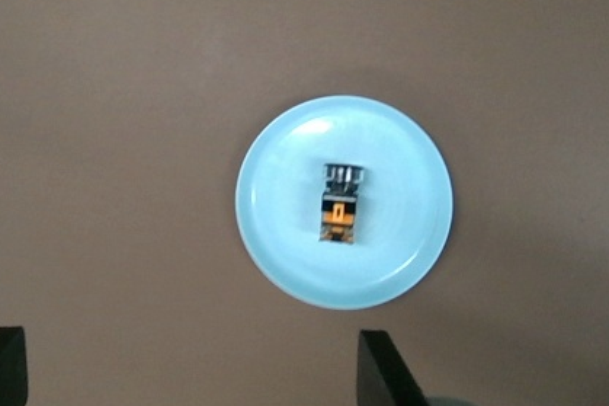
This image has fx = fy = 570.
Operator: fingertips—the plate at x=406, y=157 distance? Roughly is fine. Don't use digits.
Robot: Thirty-six centimetres.
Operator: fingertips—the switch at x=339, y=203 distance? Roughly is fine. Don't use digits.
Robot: Thirty-four centimetres.
